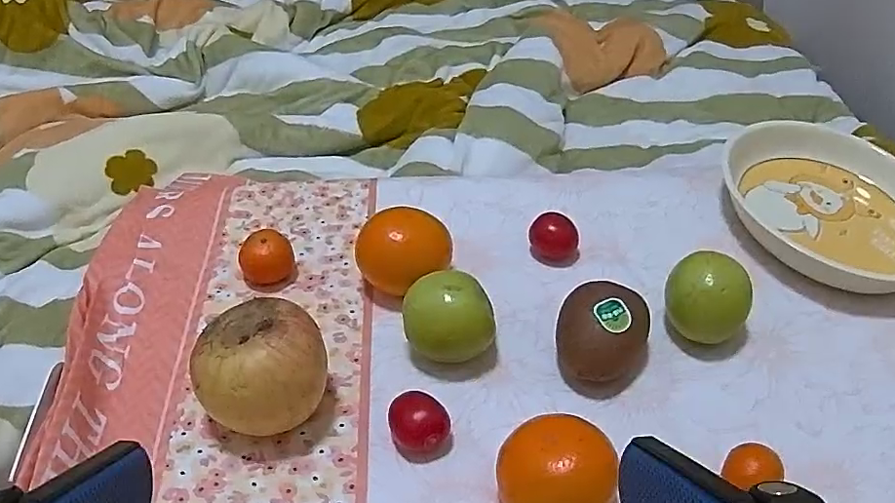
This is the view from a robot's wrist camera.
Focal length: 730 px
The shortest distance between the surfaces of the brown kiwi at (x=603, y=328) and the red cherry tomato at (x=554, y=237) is 2.5 inches.
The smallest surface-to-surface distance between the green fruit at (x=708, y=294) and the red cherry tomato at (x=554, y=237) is 2.9 inches.
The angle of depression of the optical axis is 41°.
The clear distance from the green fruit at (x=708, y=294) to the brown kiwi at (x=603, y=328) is 1.0 inches.
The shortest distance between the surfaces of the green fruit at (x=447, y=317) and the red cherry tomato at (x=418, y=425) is 1.2 inches.
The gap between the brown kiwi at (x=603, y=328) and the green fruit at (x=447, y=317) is 1.5 inches.
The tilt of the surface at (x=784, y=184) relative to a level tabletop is 4°.
